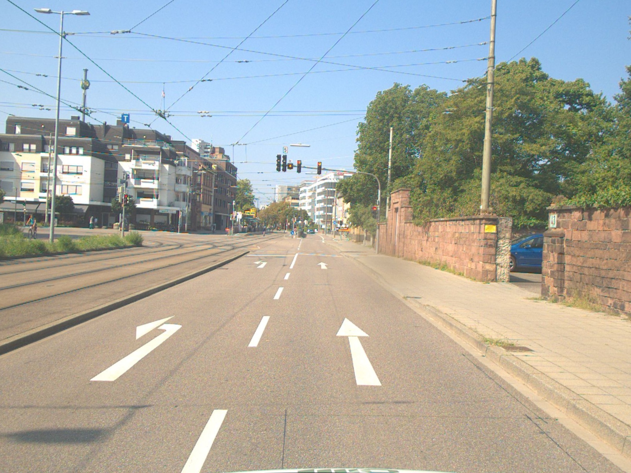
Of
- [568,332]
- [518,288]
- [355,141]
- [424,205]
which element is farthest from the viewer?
[355,141]

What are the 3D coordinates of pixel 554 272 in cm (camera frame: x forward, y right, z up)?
(1436, 538, -77)

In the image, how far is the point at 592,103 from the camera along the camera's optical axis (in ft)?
155

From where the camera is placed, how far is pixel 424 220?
92.4 feet

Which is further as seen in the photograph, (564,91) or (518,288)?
(564,91)

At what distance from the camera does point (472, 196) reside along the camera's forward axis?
27202 mm

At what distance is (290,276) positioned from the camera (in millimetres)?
21802

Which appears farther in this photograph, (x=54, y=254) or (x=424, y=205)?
(x=424, y=205)

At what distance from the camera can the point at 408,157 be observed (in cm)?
5236

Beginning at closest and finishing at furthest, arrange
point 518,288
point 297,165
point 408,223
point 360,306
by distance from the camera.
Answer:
1. point 360,306
2. point 518,288
3. point 408,223
4. point 297,165

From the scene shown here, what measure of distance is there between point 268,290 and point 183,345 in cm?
801

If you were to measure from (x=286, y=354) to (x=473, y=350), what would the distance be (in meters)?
2.53

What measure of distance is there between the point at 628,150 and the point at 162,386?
39467 mm

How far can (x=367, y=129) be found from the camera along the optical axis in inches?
2317

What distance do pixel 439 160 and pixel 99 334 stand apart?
36.4 meters

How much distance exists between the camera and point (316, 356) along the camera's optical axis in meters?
7.98

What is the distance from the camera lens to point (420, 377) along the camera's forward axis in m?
6.87

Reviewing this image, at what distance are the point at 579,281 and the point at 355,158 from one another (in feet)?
144

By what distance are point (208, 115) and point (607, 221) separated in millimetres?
16039

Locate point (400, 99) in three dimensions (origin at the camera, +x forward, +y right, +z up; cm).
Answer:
(5526, 738, 1134)

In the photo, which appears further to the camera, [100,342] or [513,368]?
[100,342]

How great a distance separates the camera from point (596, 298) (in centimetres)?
1252

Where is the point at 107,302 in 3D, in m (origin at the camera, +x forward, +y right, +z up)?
(12.83, -4.18, -1.26)
